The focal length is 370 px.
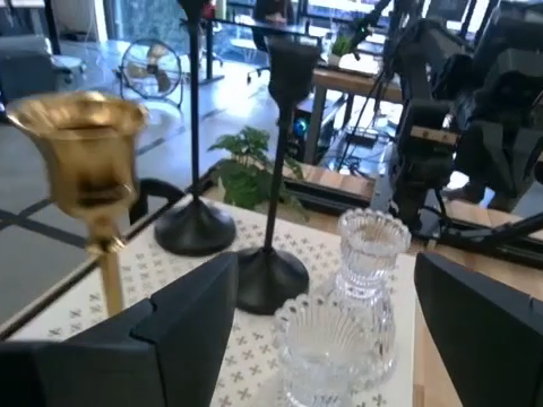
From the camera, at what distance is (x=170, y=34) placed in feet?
13.74

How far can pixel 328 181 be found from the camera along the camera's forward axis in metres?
0.79

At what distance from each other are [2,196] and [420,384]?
8.188 ft

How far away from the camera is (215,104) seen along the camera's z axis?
3.75m

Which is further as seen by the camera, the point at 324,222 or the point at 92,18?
the point at 92,18

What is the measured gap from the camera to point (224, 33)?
455.9cm

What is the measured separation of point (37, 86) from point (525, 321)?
408.9cm

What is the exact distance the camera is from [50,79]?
11.424ft

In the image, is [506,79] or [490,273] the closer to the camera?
[506,79]

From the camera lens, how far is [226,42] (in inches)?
180.61

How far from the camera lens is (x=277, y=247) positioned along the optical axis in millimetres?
323

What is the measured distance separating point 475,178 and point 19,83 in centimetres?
384.6

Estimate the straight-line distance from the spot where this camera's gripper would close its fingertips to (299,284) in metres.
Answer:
0.17

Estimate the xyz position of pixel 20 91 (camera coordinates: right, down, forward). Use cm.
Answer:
(-212.7, -95.8, 325.1)

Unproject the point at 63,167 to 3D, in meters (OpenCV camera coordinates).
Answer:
(-0.058, -0.010, 0.106)

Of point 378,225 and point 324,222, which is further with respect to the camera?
point 324,222

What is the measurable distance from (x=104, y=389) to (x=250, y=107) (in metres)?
3.92

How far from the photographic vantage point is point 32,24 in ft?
12.80

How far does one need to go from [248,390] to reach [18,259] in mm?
1935

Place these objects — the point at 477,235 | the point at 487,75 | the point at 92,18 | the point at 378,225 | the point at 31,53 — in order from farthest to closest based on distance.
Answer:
1. the point at 92,18
2. the point at 31,53
3. the point at 477,235
4. the point at 487,75
5. the point at 378,225

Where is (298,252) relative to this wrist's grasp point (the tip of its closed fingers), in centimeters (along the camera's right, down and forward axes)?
(0.6, 2.3, 21.1)

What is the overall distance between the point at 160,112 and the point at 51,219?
6.521 feet

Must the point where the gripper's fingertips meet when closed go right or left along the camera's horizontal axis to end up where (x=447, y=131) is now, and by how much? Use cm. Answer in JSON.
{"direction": "right", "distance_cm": 16.4}

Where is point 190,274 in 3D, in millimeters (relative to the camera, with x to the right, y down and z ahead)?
(-19, 17, 90)

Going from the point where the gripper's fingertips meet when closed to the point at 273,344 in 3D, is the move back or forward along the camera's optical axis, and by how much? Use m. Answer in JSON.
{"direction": "forward", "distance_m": 0.125}

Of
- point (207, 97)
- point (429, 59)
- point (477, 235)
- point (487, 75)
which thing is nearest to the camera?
point (487, 75)

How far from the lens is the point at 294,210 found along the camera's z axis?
62.7cm
